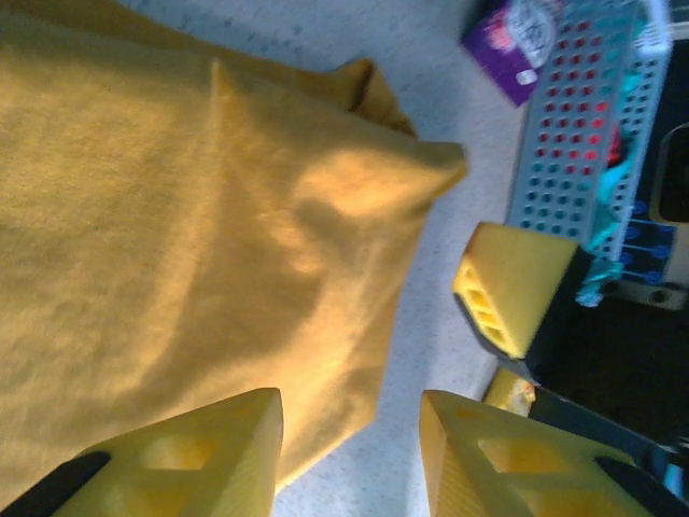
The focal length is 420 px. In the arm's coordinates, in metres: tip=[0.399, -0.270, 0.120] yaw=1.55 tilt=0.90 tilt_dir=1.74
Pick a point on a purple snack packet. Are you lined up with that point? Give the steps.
Purple snack packet: pixel (515, 38)
Spot straight below the gripper: (171, 313)
Offset right in the picture ≈ 0.299 m
Offset up in the picture ≈ 0.119 m
Picture right, in the arm's axes = (cos(yaw), sin(yaw)) = (cos(1.55), sin(1.55)) = (0.021, 1.000)
Picture up, in the arm's axes = (-sin(yaw), cos(yaw)) = (-1.000, 0.021)
Move = offset right × picture right + offset up × picture up = 0.299 × (0.021, 1.000) + 0.119 × (-1.000, 0.021) = (-0.113, 0.301) m
Goal = tip + move = (0.399, -0.270) + (-0.113, 0.301) = (0.286, 0.031) m
Distance to move = √((-0.113)² + 0.301²) = 0.322 m
Lined up (within 0.02 m)? 0.322 ≥ 0.02, so no
